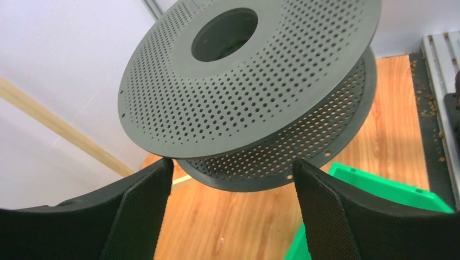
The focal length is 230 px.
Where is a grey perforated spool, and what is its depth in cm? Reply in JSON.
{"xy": [253, 170], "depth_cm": 17.4}
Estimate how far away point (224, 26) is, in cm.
18.8
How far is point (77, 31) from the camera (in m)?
0.563
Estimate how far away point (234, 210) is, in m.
0.510
